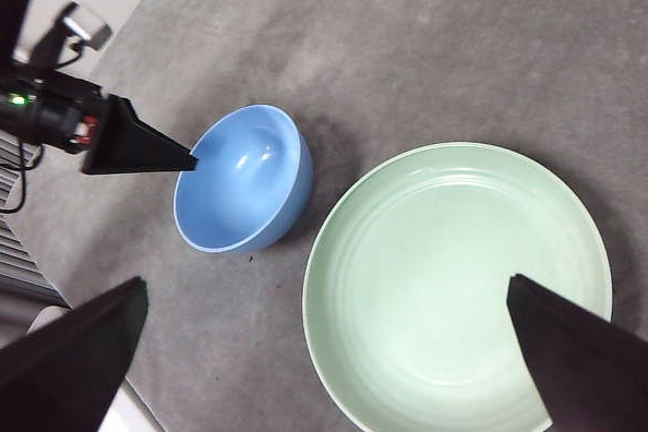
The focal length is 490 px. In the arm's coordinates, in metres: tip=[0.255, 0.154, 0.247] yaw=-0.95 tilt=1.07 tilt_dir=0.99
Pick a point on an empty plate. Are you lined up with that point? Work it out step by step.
Empty plate: pixel (456, 283)
Going straight down, the gripper lands at: (532, 407)
Offset right in the picture ≈ -0.033 m
Offset up in the picture ≈ 0.078 m
Picture right, in the arm's axes = (cos(yaw), sin(yaw)) = (cos(-0.95), sin(-0.95)) = (0.582, -0.813)
Picture up, in the arm's axes = (-sin(yaw), cos(yaw)) = (0.813, 0.582)
Move = offset right × picture right + offset up × picture up = -0.033 × (0.582, -0.813) + 0.078 × (0.813, 0.582) = (0.044, 0.072) m
New position = tip + move = (0.255, 0.154) + (0.044, 0.072) = (0.299, 0.226) m
Distance to move = √(0.044² + 0.072²) = 0.084 m
Lined up (within 0.02 m)? 0.084 ≥ 0.02, so no
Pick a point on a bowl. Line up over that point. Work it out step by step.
Bowl: pixel (237, 180)
Going straight down, the gripper lands at: (532, 407)
Offset right in the picture ≈ -0.225 m
Offset up in the picture ≈ 0.211 m
Picture right, in the arm's axes = (cos(yaw), sin(yaw)) = (cos(-0.95), sin(-0.95)) = (0.582, -0.813)
Picture up, in the arm's axes = (-sin(yaw), cos(yaw)) = (0.813, 0.582)
Move = offset right × picture right + offset up × picture up = -0.225 × (0.582, -0.813) + 0.211 × (0.813, 0.582) = (0.041, 0.306) m
New position = tip + move = (0.255, 0.154) + (0.041, 0.306) = (0.296, 0.460) m
Distance to move = √(0.041² + 0.306²) = 0.309 m
Already lined up (within 0.02 m)? 0.309 ≥ 0.02, so no
